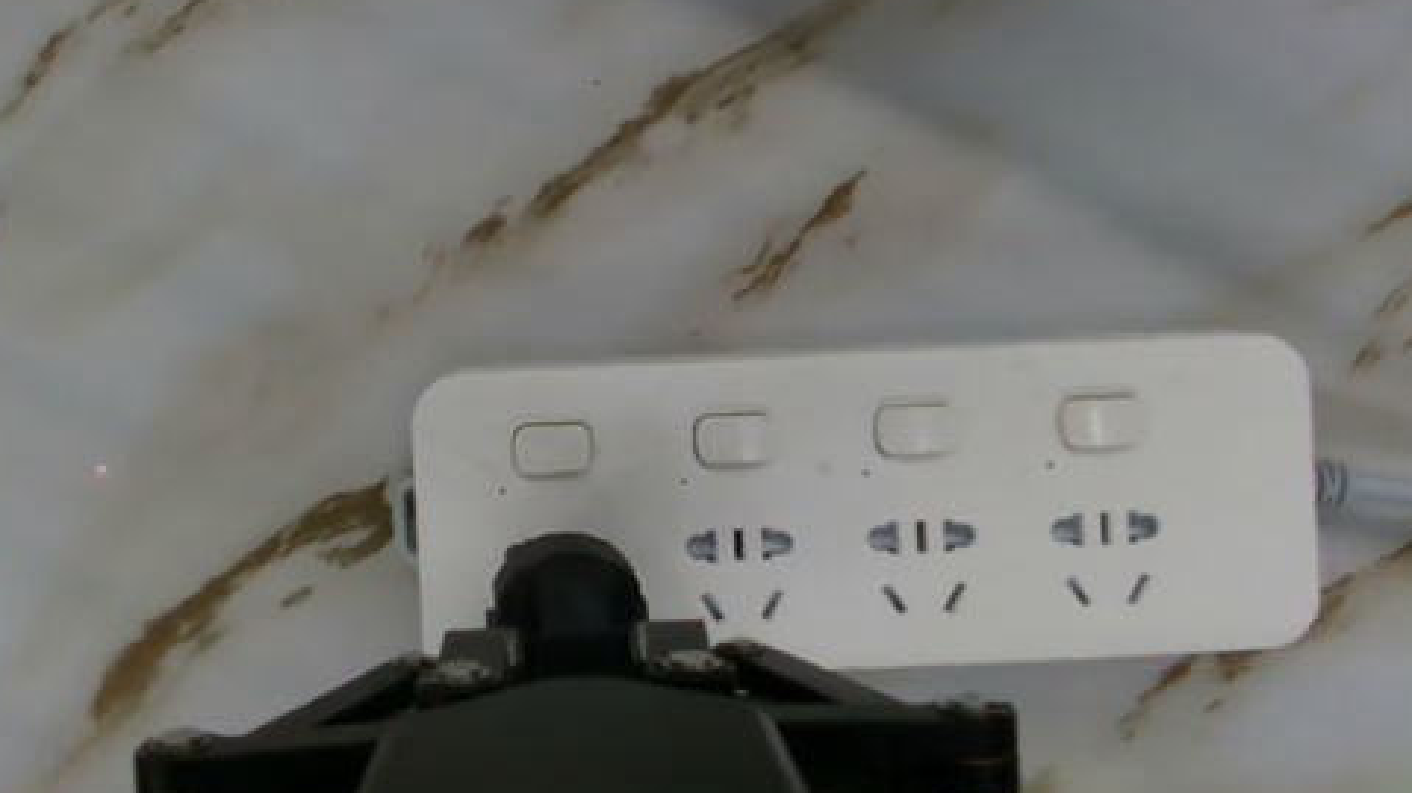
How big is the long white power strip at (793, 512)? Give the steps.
Actual size ≈ 17.2 cm
Opposite edges: (420, 530), (1312, 488)
Size in the image = √((1312 − 420)² + (530 − 488)²) = 893 px
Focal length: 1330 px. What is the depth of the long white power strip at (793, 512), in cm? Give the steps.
Distance from the camera = focal length × actual size / size in the image = 1330 × 17.2 / 893 = 25.6 cm
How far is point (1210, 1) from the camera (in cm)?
33.0
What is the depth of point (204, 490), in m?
0.33
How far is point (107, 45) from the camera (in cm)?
33.0
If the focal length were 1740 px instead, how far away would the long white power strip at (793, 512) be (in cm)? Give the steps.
Distance from the camera = focal length × actual size / size in the image = 1740 × 17.2 / 893 = 33.5 cm
